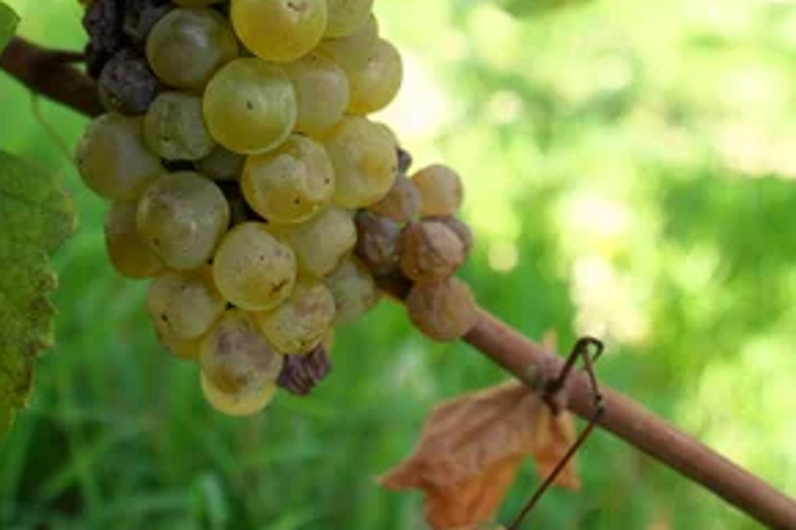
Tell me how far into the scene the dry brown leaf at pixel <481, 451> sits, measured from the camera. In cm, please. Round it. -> 46
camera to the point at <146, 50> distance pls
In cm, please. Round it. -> 40
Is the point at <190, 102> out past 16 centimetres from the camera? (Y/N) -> Y
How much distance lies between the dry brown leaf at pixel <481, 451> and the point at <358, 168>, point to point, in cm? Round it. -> 8
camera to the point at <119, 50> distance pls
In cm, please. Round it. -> 40
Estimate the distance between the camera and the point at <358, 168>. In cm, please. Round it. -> 41
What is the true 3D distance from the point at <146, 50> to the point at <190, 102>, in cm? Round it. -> 1
